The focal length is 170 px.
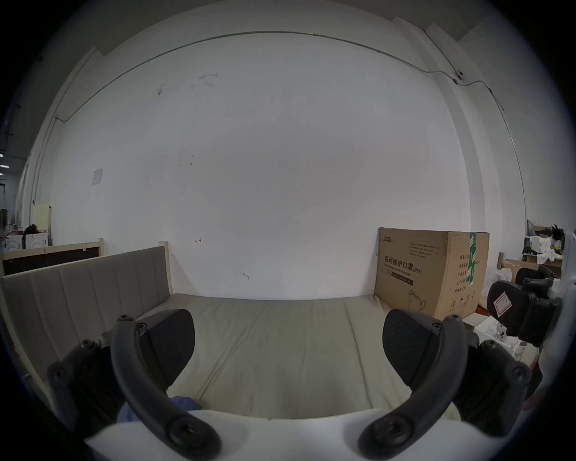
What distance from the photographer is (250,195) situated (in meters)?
1.061

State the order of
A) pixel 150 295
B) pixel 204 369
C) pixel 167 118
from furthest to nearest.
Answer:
1. pixel 167 118
2. pixel 150 295
3. pixel 204 369

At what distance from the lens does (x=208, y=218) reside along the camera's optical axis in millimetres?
1050

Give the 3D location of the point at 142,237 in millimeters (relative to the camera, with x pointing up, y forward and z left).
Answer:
(-48, 1018, 1137)

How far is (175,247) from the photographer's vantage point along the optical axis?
1.041 meters

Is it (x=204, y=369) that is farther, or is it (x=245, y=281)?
(x=245, y=281)

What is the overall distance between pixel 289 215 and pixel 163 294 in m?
1.011

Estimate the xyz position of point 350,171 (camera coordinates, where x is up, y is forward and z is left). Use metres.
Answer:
(0.415, 1.090, -0.433)

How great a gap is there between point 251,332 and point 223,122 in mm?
1343

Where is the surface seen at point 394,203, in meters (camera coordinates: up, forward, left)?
(0.207, 1.111, -0.789)

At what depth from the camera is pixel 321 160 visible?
1.077 m

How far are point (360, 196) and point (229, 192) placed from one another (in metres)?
0.879

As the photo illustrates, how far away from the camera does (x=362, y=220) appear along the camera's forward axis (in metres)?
1.107

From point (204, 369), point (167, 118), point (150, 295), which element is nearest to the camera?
point (204, 369)

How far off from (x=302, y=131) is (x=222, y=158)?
0.586 metres

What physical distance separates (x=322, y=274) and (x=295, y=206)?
1.591 feet

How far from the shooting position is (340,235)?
1103 mm

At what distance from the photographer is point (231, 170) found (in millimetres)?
1048

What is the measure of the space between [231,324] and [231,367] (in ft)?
0.994

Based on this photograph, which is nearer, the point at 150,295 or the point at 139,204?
the point at 150,295

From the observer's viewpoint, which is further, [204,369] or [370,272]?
[370,272]

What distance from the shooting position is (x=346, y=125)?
42.27 inches

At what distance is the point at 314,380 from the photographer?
0.405 m
